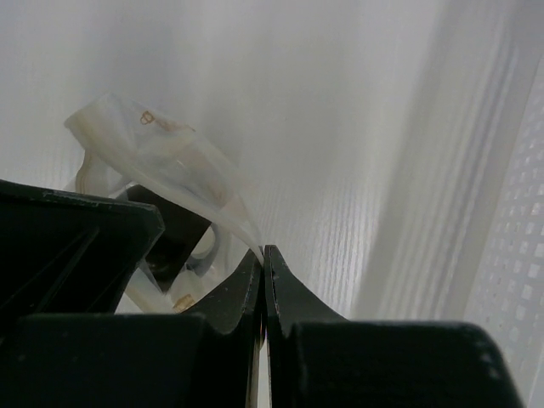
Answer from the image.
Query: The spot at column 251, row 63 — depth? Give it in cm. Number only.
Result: 22.0
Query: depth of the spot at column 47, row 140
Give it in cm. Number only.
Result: 21.5
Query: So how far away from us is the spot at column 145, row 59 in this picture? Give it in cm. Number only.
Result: 21.6
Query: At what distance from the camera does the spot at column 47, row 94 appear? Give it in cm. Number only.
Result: 21.4
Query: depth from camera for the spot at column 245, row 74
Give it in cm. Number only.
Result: 22.0
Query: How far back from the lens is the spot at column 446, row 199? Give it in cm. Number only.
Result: 23.0
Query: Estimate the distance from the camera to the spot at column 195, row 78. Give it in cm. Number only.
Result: 21.8
